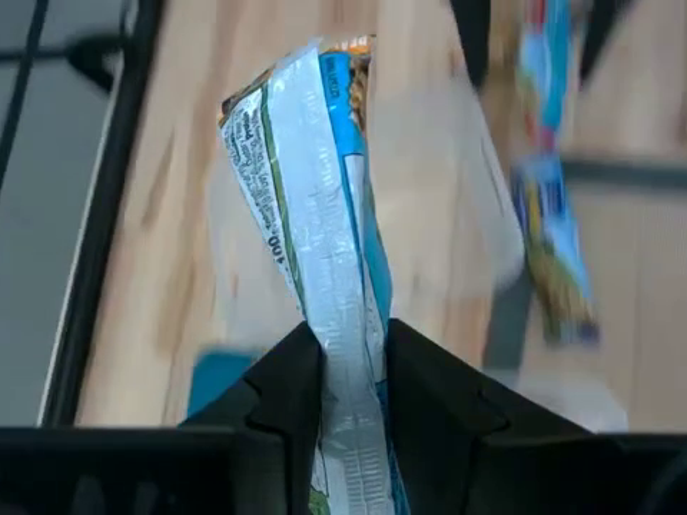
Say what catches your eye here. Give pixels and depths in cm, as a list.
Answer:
- granola bar (315, 200): 9.5 cm

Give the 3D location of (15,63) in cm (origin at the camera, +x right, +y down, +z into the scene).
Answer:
(-115.8, -68.5, 154.7)

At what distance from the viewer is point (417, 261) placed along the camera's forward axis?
1.210ft

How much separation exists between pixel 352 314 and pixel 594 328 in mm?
269

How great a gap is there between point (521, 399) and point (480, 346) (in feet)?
0.94

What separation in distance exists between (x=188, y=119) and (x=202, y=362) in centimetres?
25.8

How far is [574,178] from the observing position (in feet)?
1.15

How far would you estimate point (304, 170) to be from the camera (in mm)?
95

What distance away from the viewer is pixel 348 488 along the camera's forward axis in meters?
0.10

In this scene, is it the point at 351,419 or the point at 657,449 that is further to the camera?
the point at 351,419

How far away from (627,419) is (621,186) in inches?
6.30

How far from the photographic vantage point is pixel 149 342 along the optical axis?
0.41 m

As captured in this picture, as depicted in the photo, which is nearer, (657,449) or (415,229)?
(657,449)

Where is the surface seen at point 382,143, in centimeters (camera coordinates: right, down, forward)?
(3.2, -9.6, 39.6)

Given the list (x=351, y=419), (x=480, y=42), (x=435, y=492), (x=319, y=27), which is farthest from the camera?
(x=319, y=27)

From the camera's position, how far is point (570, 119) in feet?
1.18

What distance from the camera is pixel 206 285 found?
41.3cm

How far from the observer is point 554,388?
1.074 ft
